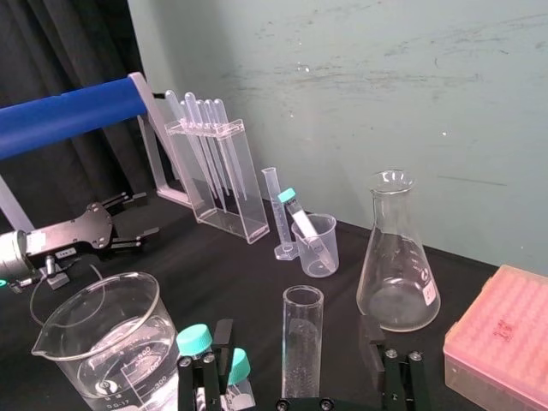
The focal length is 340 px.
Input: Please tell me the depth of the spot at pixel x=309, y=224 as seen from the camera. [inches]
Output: I'd say 16.7 in.
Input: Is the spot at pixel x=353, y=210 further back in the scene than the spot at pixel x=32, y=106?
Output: yes
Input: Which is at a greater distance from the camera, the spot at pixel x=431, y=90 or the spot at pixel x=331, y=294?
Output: The more distant is the spot at pixel x=431, y=90.
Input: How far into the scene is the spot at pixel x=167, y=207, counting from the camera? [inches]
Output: About 29.2 in from the camera.
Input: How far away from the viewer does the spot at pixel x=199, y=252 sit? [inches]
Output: Looks like 21.7 in.
